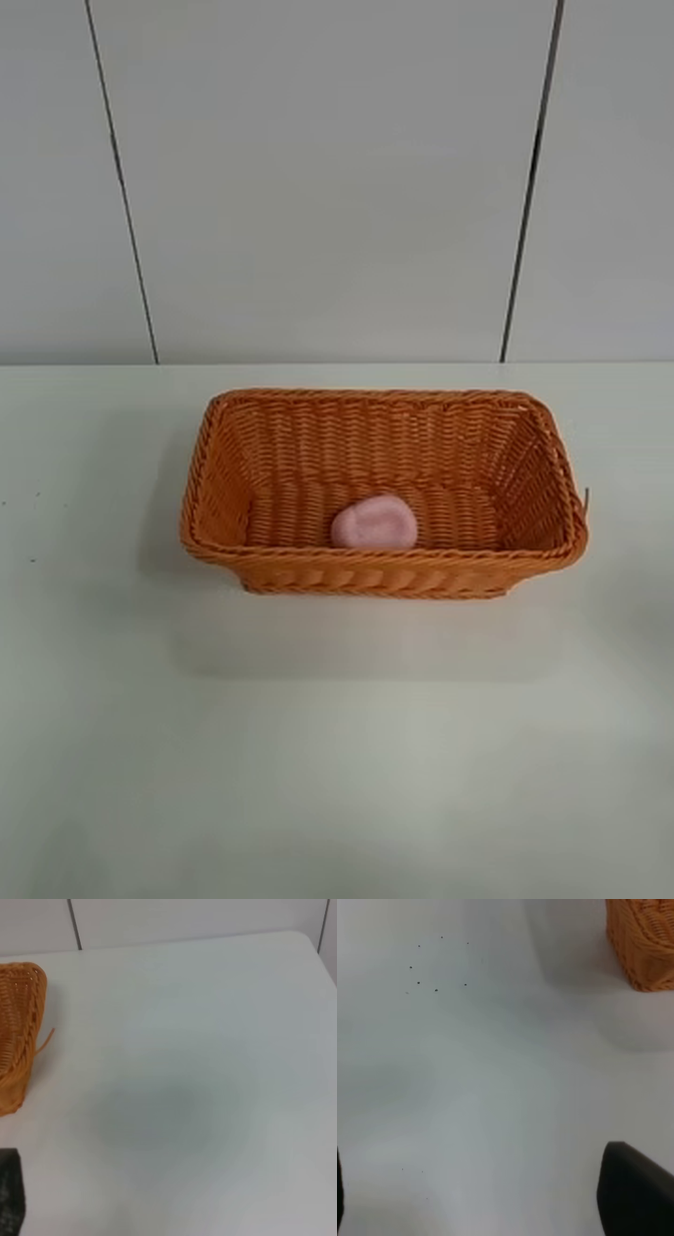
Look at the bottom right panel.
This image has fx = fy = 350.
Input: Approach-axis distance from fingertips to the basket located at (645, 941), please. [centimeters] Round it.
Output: roughly 24 cm
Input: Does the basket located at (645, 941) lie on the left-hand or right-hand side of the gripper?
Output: right
